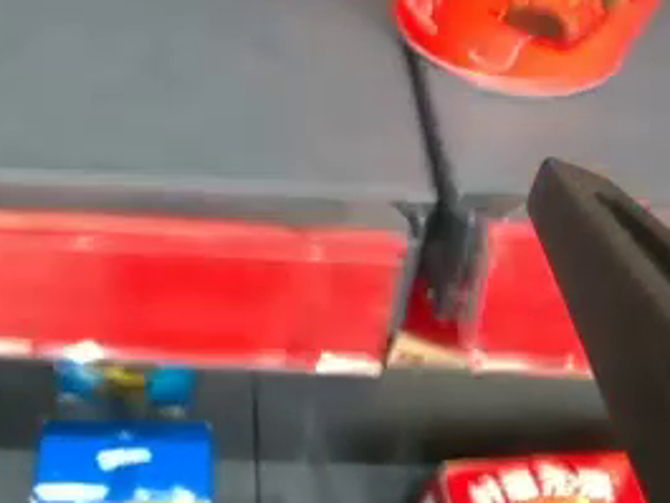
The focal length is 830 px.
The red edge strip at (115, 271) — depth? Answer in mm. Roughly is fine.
189
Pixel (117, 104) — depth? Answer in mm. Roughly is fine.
203
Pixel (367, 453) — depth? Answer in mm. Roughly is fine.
606
